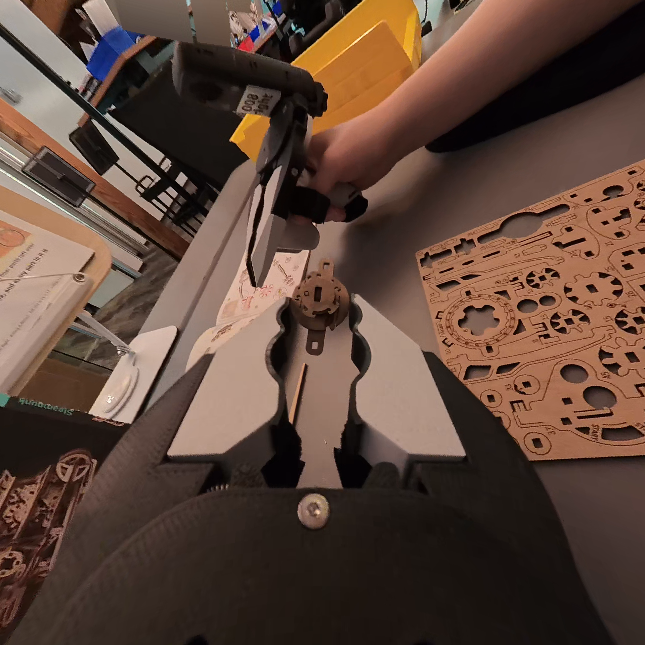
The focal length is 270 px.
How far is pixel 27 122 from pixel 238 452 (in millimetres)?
3328

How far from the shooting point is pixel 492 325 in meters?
0.174

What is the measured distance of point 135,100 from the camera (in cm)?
79.3

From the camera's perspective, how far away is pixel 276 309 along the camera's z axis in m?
0.118

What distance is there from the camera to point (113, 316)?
3.486m

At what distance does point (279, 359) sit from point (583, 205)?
0.727 feet

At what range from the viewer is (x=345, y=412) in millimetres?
199

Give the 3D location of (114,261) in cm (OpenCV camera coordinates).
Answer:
(-272.3, -80.2, 354.1)

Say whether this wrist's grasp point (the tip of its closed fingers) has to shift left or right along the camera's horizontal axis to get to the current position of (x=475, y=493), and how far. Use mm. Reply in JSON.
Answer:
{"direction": "right", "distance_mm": 32}

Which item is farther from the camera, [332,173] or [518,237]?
[332,173]

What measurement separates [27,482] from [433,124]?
47.3 cm

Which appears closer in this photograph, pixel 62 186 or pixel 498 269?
pixel 498 269

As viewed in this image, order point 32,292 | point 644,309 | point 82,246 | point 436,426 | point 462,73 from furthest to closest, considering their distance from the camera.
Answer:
point 82,246 > point 32,292 > point 462,73 > point 644,309 > point 436,426

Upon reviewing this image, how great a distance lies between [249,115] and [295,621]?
0.647 metres

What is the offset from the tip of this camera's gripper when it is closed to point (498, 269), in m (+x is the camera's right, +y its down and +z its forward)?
(0.123, -0.023, 0.036)

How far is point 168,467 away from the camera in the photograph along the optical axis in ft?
0.202

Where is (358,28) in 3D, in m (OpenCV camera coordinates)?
(0.061, -0.496, 0.456)

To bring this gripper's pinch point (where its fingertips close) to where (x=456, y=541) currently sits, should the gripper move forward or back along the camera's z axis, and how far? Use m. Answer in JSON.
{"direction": "back", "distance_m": 0.107}

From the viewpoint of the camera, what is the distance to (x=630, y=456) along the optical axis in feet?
0.379

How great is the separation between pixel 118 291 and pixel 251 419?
4.841m

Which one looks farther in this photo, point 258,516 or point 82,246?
point 82,246

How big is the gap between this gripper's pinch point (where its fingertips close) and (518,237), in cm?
15.6

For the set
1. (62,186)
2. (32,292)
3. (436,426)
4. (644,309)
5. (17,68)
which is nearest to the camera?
(436,426)

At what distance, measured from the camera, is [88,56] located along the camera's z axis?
1697 millimetres

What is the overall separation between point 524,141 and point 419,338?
0.674 feet

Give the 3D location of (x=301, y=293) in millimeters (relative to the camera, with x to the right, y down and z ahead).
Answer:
(-10, -14, 133)

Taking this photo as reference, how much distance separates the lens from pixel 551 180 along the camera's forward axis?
202 millimetres
